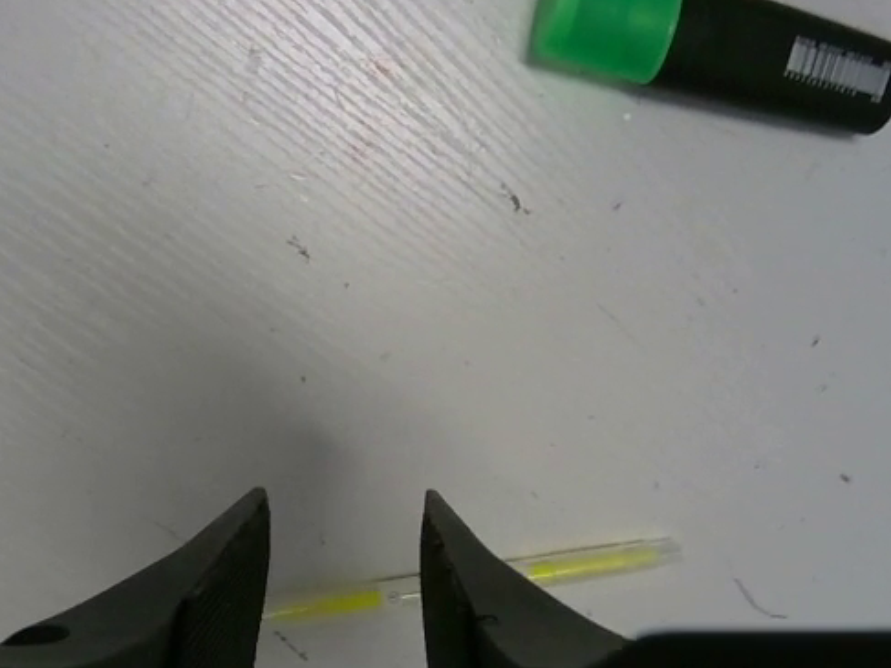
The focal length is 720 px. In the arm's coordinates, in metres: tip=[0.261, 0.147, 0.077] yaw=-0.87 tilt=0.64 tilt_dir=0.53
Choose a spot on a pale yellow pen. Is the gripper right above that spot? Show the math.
Pale yellow pen: pixel (558, 570)
Spot straight below the gripper: (324, 423)
Offset right in the image ≈ 0.077 m
Offset up in the image ≈ -0.052 m
Image right, in the arm's axes = (cos(yaw), sin(yaw)) = (cos(-0.87), sin(-0.87)) = (0.645, -0.764)
Image up, in the arm's axes = (-sin(yaw), cos(yaw)) = (0.764, 0.645)
Move = offset right × image right + offset up × image up = 0.077 × (0.645, -0.764) + (-0.052) × (0.764, 0.645) = (0.010, -0.092) m
New position = tip + move = (0.261, 0.147) + (0.010, -0.092) = (0.271, 0.055) m
Distance to move = √(0.010² + (-0.092)²) = 0.093 m
Lined up (within 0.02 m)? 0.093 ≥ 0.02, so no
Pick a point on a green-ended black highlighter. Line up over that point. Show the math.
Green-ended black highlighter: pixel (712, 44)
Spot straight below the gripper: (324, 423)
Offset right in the image ≈ 0.099 m
Offset up in the image ≈ 0.103 m
Image right, in the arm's axes = (cos(yaw), sin(yaw)) = (cos(-0.87), sin(-0.87)) = (0.645, -0.764)
Image up, in the arm's axes = (-sin(yaw), cos(yaw)) = (0.764, 0.645)
Move = offset right × image right + offset up × image up = 0.099 × (0.645, -0.764) + 0.103 × (0.764, 0.645) = (0.143, -0.009) m
New position = tip + move = (0.261, 0.147) + (0.143, -0.009) = (0.404, 0.138) m
Distance to move = √(0.143² + (-0.009)²) = 0.143 m
Already lined up (within 0.02 m)? 0.143 ≥ 0.02, so no
